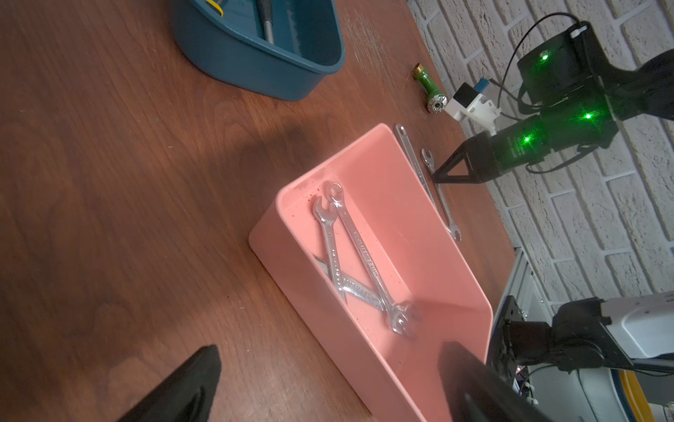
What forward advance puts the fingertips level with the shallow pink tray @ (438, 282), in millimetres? 155 mm
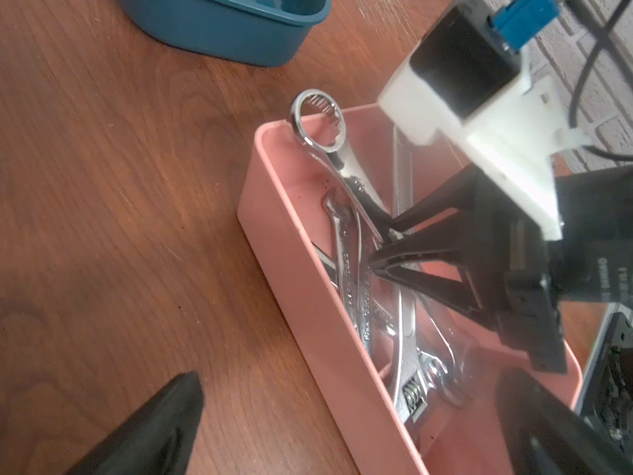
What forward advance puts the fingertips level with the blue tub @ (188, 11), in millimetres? 188 mm
